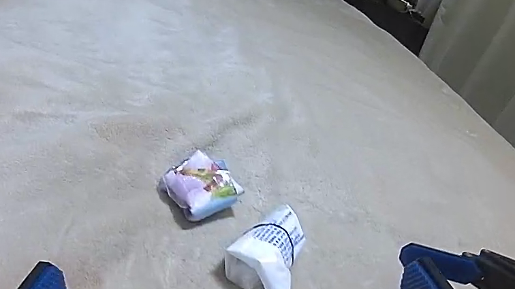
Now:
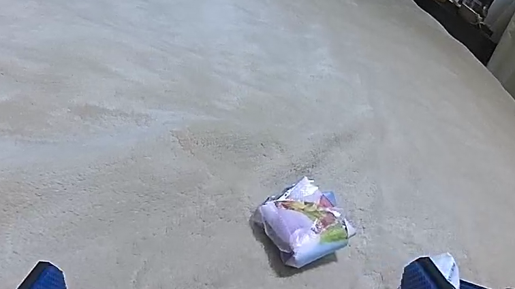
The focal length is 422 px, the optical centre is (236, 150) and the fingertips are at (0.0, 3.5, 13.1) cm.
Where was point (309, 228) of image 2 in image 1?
[202, 187]
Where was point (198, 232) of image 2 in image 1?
[113, 196]
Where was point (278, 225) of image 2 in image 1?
[177, 188]
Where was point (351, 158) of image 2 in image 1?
[247, 137]
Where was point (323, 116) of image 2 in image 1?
[223, 105]
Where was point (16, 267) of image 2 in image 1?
out of view
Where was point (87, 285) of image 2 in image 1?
[28, 234]
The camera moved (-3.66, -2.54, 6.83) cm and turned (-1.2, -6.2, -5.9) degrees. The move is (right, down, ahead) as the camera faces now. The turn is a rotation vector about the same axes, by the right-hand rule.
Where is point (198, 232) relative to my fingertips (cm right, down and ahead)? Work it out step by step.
Same point in image 1: (113, 196)
Lens distortion: small
Corrected for the turn = (113, 196) rotated by (1.2, 6.2, 5.9) degrees = (158, 176)
Disparity in y = 176 - 232 = -56 px
Pixels from centre = 176 - 150 = 26 px
Depth = (focal length * move down - pixels from centre * move ahead) / disparity = (422 * (-2.54) - 26 * 6.83) / (-56) = (-1071.88 - 177.58) / (-56) = -1249.46 / (-56) = 22.3 cm
Right of the camera = (x - centre x) * depth / focal length = (198 - 236) * 22.3 / 422 = -2.0 cm
Down from the camera = (y - centre y) * depth / focal length = (232 - 150) * 22.3 / 422 = 4.3 cm
From the fingertips = (right, down, depth) - fingertips = (-2.0, 4.3, 22.3) - (0.0, 3.5, 13.1) = (-2.0, 0.8, 9.2) cm
Between the fingers? no
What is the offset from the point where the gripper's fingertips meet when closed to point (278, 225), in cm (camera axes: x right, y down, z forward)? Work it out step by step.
Same point in image 1: (177, 188)
Lens distortion: small
Corrected for the turn = (177, 188) rotated by (1.2, 6.2, 5.9) degrees = (220, 175)
Disparity in x = 220 - 278 = -58 px
Pixels from centre = 220 - 236 = -16 px
Depth = (focal length * move right - pixels from centre * move ahead) / disparity = (422 * (-3.66) - (-16) * 6.83) / (-58) = (-1544.52 - (-109.28)) / (-58) = -1435.24 / (-58) = 24.7 cm
Right of the camera = (x - centre x) * depth / focal length = (278 - 236) * 24.7 / 422 = 2.5 cm
Down from the camera = (y - centre y) * depth / focal length = (225 - 150) * 24.7 / 422 = 4.4 cm
From the fingertips = (right, down, depth) - fingertips = (2.5, 4.4, 24.7) - (0.0, 3.5, 13.1) = (2.5, 0.9, 11.6) cm
Between the fingers? no
